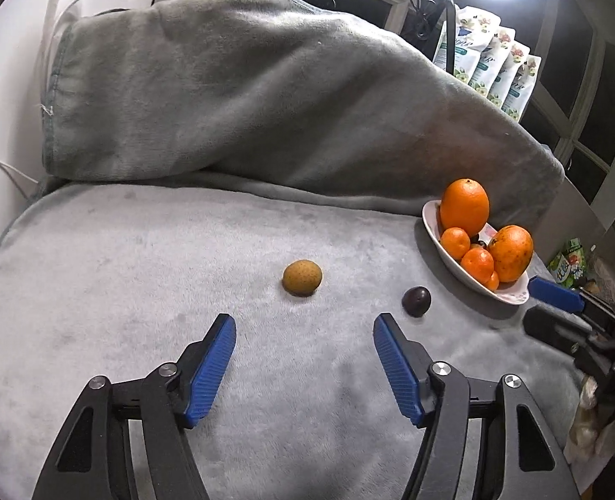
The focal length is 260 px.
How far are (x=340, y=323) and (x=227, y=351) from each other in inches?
3.76

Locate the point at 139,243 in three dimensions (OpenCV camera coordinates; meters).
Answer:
(-0.136, -0.006, 0.180)

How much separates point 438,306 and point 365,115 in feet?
0.662

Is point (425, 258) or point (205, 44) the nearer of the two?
point (205, 44)

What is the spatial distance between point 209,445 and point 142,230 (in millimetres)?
174

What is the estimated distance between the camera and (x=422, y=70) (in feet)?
0.668

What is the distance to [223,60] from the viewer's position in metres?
0.169

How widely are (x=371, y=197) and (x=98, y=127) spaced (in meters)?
0.324

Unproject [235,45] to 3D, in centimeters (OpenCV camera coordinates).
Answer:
(-5.9, -16.9, 15.9)

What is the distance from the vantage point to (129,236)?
18.1 cm

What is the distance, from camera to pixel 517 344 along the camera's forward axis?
20.0 centimetres

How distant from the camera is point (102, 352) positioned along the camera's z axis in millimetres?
114

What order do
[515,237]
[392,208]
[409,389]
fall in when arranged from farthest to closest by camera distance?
[392,208] → [515,237] → [409,389]

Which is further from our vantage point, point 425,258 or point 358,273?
point 425,258

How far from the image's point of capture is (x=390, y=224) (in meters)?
0.292

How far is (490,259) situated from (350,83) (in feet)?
0.749

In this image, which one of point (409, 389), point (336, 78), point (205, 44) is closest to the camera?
point (409, 389)

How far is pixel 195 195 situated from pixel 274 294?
134 mm

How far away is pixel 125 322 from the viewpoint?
0.438 ft

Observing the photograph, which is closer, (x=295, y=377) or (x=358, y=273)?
(x=295, y=377)

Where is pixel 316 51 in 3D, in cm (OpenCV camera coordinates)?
(0.8, -17.4, 18.1)

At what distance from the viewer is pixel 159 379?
67mm

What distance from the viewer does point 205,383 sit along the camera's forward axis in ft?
0.254
